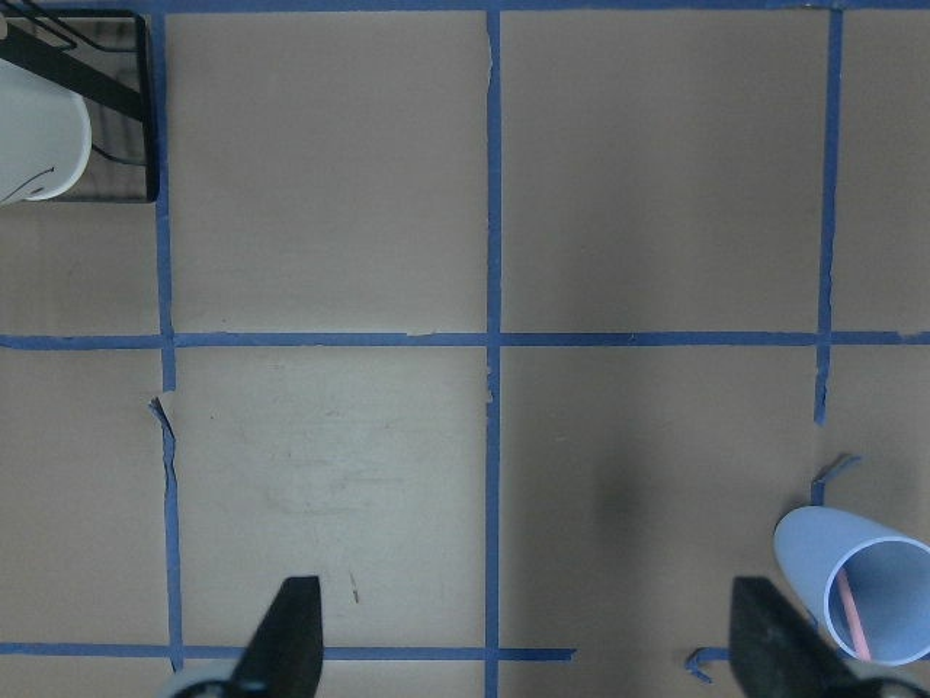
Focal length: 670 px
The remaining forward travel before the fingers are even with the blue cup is 27.8 cm.
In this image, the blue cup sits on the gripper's right.
